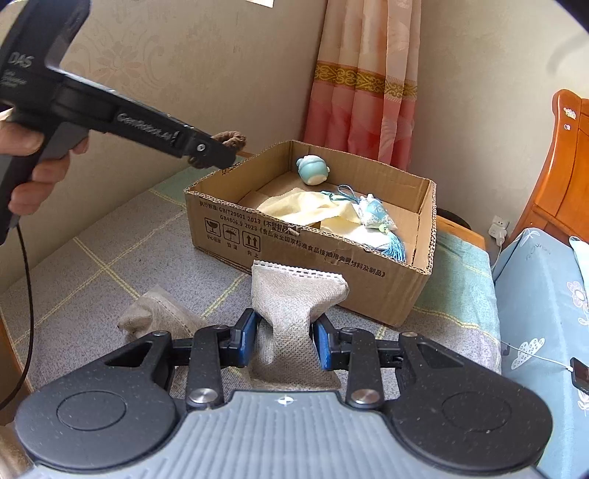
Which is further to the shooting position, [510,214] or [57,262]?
[510,214]

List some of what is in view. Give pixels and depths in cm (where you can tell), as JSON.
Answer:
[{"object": "grey fabric pouch", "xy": [295, 299], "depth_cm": 13.1}, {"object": "scrunchie", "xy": [230, 140]}, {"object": "yellow cloth", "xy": [302, 210], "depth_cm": 35.2}]

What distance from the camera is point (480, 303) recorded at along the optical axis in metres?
0.281

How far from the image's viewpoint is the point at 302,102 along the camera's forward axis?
0.786 meters

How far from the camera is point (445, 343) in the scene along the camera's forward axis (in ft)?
0.773

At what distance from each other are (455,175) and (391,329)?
1.083m

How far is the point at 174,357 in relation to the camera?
84 mm

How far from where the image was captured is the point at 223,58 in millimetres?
441

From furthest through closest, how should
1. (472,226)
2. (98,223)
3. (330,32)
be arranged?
(472,226) > (330,32) > (98,223)

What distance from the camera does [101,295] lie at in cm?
25.1

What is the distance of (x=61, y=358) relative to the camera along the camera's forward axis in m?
0.184

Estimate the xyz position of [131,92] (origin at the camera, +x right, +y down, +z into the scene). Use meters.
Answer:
(-0.238, -0.249, 0.322)

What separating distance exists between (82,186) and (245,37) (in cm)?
44.3

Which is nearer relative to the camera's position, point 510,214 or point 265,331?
point 265,331

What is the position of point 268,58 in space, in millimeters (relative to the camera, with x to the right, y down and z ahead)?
(-42, -478, 550)

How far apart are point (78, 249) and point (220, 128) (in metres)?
0.385

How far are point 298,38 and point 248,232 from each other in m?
0.679

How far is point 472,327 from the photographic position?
0.248 metres
